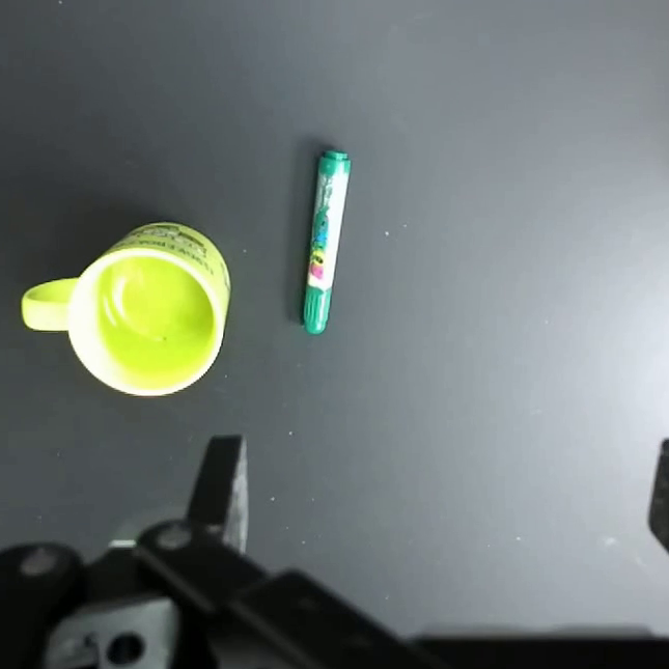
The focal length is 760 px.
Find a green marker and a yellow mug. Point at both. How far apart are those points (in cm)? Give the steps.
Green marker: at (332, 169), depth ≈ 47.3 cm
Yellow mug: at (138, 312), depth ≈ 51.6 cm
Offset in the image plane ≈ 15.6 cm
Depth offset = 51.6 - 47.3 = 4.3 cm
Distance = √(offset in the image plane² + depth offset²) = √(15.6² + 4.3²) = 16.2 cm
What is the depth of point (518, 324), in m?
0.534
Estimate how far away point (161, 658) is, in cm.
11.5
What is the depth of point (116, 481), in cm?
56.7
